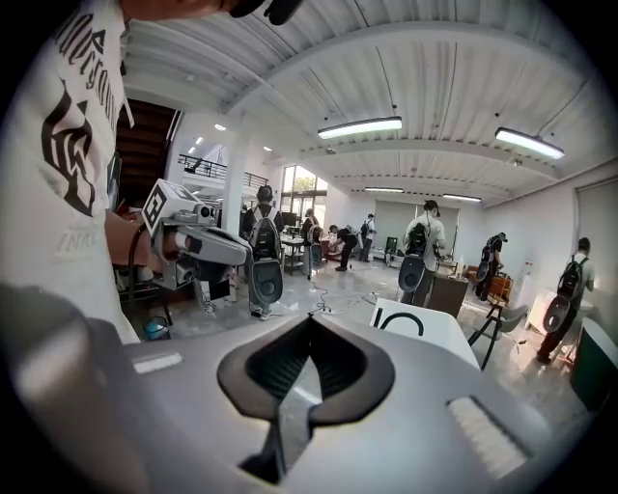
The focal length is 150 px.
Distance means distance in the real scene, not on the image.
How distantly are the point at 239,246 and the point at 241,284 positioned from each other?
2.741m

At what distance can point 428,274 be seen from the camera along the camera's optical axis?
1.582 meters

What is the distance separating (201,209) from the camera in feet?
0.690

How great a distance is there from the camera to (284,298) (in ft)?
7.443

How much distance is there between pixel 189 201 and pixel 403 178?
488.4 cm

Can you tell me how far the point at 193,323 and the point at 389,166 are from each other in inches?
192.91

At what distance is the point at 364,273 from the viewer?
4.026 metres

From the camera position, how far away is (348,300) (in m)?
2.422

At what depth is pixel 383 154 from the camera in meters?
2.772

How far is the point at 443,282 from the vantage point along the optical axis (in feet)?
4.801

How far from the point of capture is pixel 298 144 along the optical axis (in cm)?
289.6

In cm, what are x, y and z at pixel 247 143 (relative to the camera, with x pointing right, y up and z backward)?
(-108.4, 170.9, -205.3)

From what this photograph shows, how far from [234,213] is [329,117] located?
7.247 ft

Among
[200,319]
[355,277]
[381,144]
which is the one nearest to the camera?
[200,319]

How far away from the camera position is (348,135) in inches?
92.26

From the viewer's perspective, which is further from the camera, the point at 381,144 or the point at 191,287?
the point at 381,144

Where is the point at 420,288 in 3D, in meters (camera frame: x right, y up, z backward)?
(1.464, -0.604, -1.652)

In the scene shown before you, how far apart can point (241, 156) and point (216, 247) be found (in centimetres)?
257.5

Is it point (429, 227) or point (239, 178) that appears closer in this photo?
point (429, 227)

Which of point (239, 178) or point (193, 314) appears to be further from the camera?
point (239, 178)

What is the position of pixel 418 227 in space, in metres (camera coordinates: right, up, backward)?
(1.362, 0.218, -1.611)

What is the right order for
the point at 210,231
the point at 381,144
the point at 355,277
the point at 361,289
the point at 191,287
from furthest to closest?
1. the point at 355,277
2. the point at 361,289
3. the point at 381,144
4. the point at 191,287
5. the point at 210,231

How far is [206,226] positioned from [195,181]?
877.1cm
